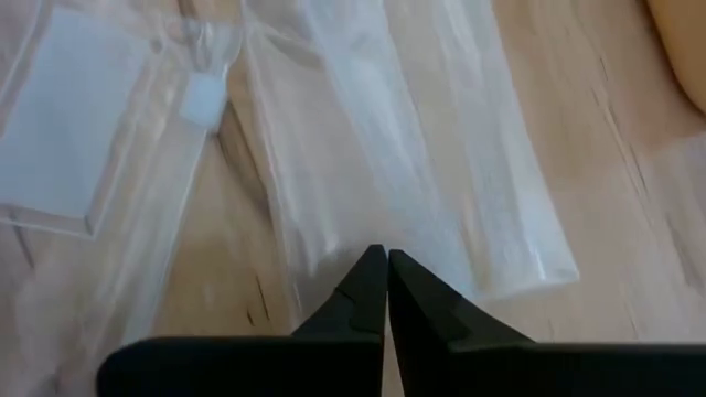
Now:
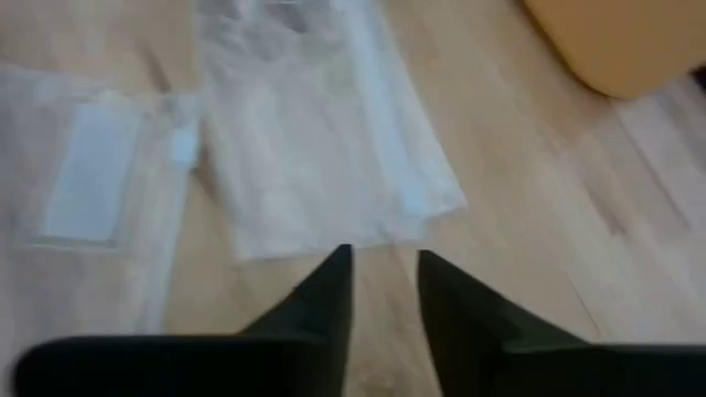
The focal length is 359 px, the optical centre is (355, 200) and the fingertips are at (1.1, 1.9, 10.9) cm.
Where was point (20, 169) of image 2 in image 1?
out of view
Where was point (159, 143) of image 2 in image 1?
[169, 90]
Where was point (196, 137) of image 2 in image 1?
[225, 90]
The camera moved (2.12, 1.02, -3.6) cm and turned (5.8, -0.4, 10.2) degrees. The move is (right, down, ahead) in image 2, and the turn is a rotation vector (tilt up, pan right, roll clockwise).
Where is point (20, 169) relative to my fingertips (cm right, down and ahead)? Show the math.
In image 1: out of view, so can't triangulate
Depth by eye ≈ 10.9 cm
Right of the camera = (x - centre x) * depth / focal length = (20 - 355) * 10.9 / 359 = -10.2 cm
Down from the camera = (y - centre y) * depth / focal length = (169 - 200) * 10.9 / 359 = -0.9 cm
From the fingertips = (right, down, depth) - fingertips = (-10.2, -0.9, 10.9) - (1.1, 1.9, 10.9) = (-11.3, -2.8, 0.0) cm
Between the fingers? no
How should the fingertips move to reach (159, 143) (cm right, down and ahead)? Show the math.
In image 1: (169, 90)
Lens distortion: small
Corrected for the turn = (169, 90) rotated by (-5.8, 0.4, -10.2) degrees = (163, 162)
Disparity in y = 162 - 143 = 19 px
Pixels from centre = 162 - 200 = -38 px
Depth = (focal length * move down - pixels from centre * move ahead) / disparity = (359 * 1.02 - (-38) * (-3.6)) / 19 = (366.18 - 136.8) / 19 = 229.38 / 19 = 12.1 cm
Right of the camera = (x - centre x) * depth / focal length = (159 - 355) * 12.1 / 359 = -6.6 cm
Down from the camera = (y - centre y) * depth / focal length = (143 - 200) * 12.1 / 359 = -1.9 cm
From the fingertips = (right, down, depth) - fingertips = (-6.6, -1.9, 12.1) - (1.1, 1.9, 10.9) = (-7.7, -3.8, 1.2) cm
Between the fingers? no
